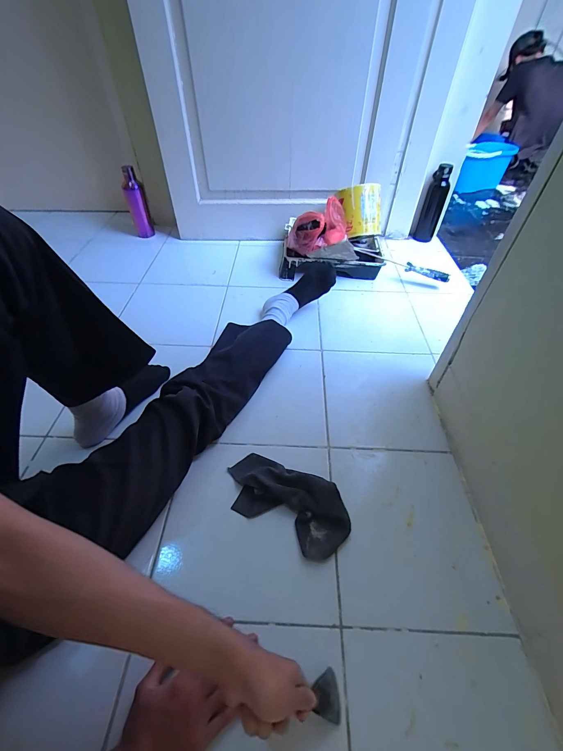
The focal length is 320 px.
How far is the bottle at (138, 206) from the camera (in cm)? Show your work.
Edge pixels: (125, 165), (147, 238)
Real span: about 29.1 cm
Span in the image = sqrt((147 - 125)^2 + (238 - 165)^2) = 76 px
Depth = focal length * real span / span in the image = 320 * 29.1 / 76 = 122.5 cm
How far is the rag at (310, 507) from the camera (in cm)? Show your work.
Edge pixels: (234, 464), (347, 538)
Real span: about 24.4 cm
Span in the image = sqrt((347 - 234)^2 + (538 - 464)^2) = 135 px
Depth = focal length * real span / span in the image = 320 * 24.4 / 135 = 57.8 cm
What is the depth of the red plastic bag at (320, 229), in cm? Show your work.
Edge pixels: (286, 248), (344, 212)
Real span: about 21.0 cm
Span in the image = sqrt((344 - 286)^2 + (248 - 212)^2) = 68 px
Depth = focal length * real span / span in the image = 320 * 21.0 / 68 = 98.8 cm
